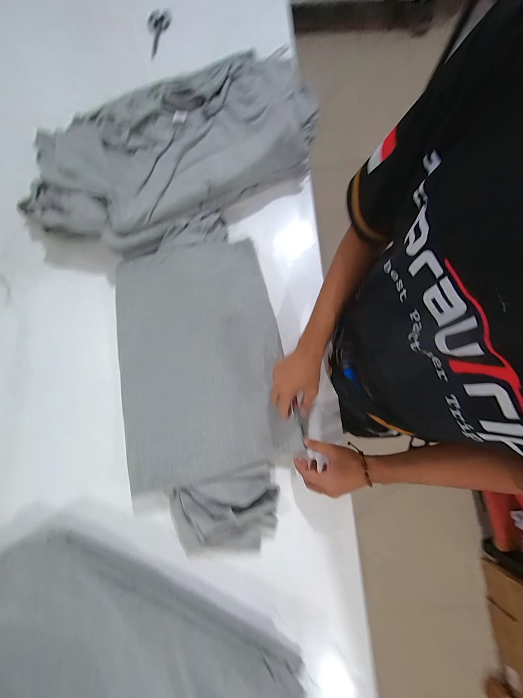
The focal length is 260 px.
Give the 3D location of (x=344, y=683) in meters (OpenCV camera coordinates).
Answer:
(0.147, 0.588, 0.452)

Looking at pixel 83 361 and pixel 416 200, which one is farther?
pixel 83 361

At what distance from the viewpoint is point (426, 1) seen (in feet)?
5.462

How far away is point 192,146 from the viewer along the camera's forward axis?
653 mm

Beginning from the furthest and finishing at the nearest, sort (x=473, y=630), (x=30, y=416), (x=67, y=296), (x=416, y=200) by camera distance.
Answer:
(x=473, y=630)
(x=67, y=296)
(x=30, y=416)
(x=416, y=200)

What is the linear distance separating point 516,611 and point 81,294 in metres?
1.951

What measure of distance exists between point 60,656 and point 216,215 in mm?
885

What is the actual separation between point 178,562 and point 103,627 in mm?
136

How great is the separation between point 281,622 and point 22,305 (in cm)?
91.2

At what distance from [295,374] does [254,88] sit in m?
0.707

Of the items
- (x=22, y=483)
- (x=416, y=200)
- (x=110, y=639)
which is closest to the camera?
(x=416, y=200)

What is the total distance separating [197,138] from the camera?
0.652 metres

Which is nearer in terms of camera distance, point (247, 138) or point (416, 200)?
point (416, 200)

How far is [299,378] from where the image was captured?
0.474 metres

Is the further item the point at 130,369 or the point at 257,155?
the point at 257,155

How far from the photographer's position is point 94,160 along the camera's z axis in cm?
60.4

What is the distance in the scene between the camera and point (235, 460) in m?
0.516

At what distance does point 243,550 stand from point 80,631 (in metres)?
0.287

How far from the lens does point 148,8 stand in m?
1.014

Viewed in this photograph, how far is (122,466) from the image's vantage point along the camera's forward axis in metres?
0.589

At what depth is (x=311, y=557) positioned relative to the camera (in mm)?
517

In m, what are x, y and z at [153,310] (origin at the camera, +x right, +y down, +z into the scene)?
(-0.248, -0.090, 0.592)

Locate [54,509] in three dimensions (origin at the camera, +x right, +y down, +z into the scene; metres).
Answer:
(-0.422, 0.327, 0.525)
